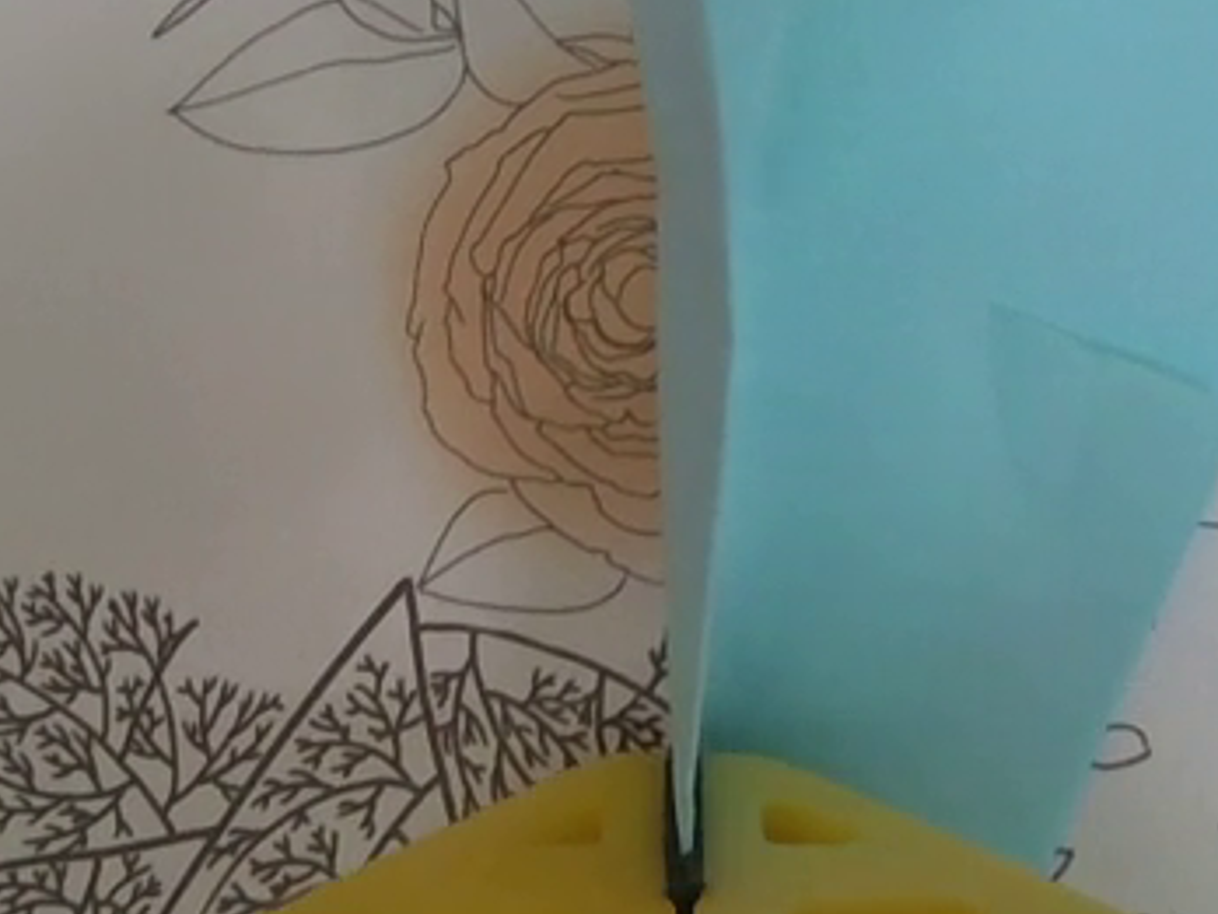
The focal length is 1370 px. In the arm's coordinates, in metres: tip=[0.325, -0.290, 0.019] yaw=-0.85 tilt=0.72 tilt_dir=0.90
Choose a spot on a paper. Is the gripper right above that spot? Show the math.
Paper: at (999, 8)
Spot straight below the gripper: (693, 818)
Error right in the picture: about 0.025 m
Error up in the picture: about 0.058 m
Picture right, in the arm's axes = (cos(yaw), sin(yaw)) = (cos(-0.85), sin(-0.85)) = (0.660, -0.751)
Picture up, in the arm's axes = (-sin(yaw), cos(yaw)) = (0.751, 0.660)
Move = error right * picture right + error up * picture up = 0.025 * (0.660, -0.751) + 0.058 * (0.751, 0.660) = (0.060, 0.020) m
Goal = tip + move = (0.325, -0.290) + (0.060, 0.020) = (0.385, -0.270) m
Length of the move = sqrt(0.060^2 + 0.020^2) = 0.063 m
Lined up (within 0.02 m)? 0.063 >= 0.02, so no
